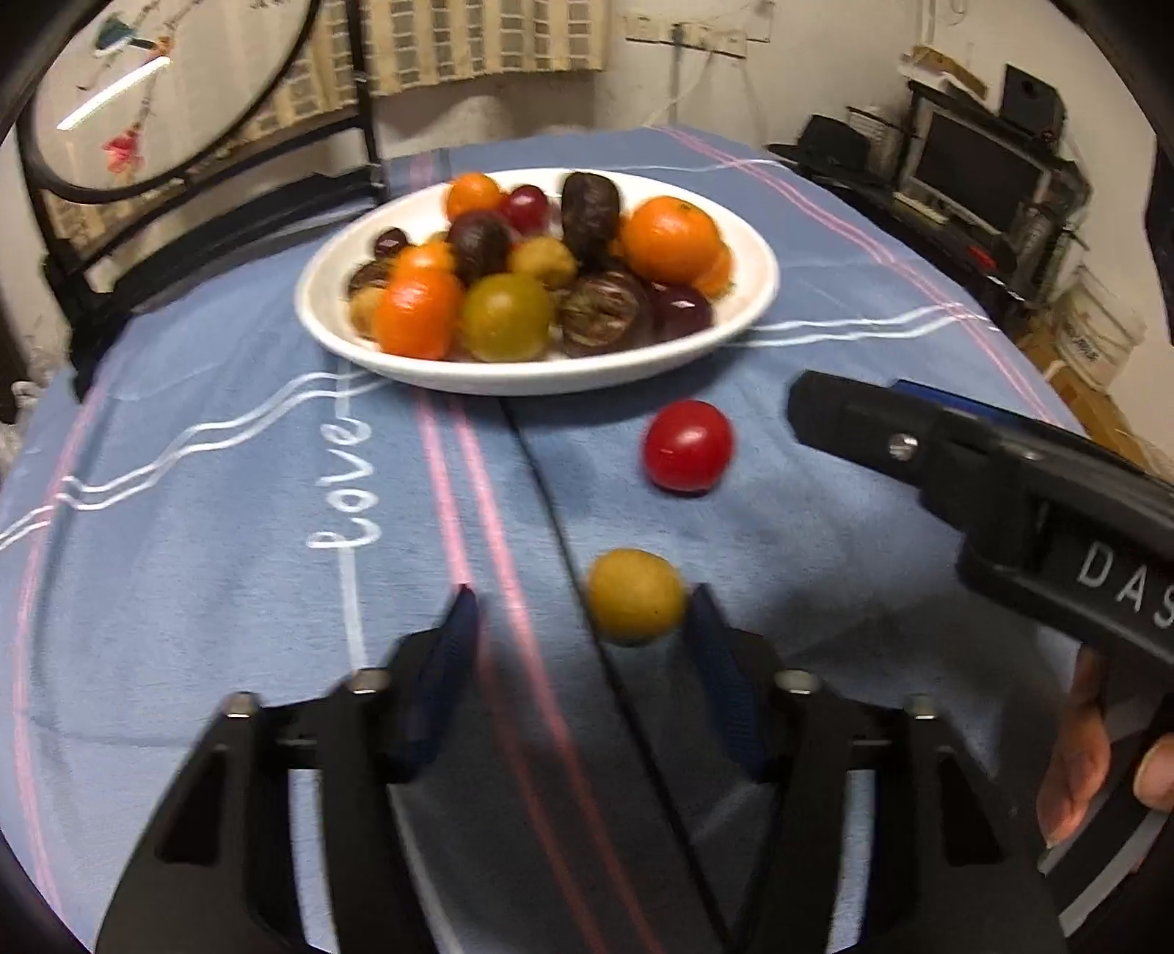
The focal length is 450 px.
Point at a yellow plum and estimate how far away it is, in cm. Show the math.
Location: (635, 596)
Endpoints: (585, 596), (685, 596)
Apparent size = 685 − 585 = 100 px
Real size ≈ 2.6 cm
Distance = focal length × real size / apparent size = 450 × 2.6 / 100 = 11.7 cm
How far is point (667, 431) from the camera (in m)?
0.141
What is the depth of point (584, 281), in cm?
16.6
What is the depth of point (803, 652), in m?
0.118
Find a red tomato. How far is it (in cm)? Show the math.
Location: (688, 446)
Endpoints: (668, 492), (707, 403)
Apparent size = √((707 − 668)² + (492 − 403)²) = 97 px
Real size ≈ 3.2 cm
Distance = focal length × real size / apparent size = 450 × 3.2 / 97 = 14.8 cm
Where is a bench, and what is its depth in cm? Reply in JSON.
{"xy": [221, 514], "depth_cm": 14.3}
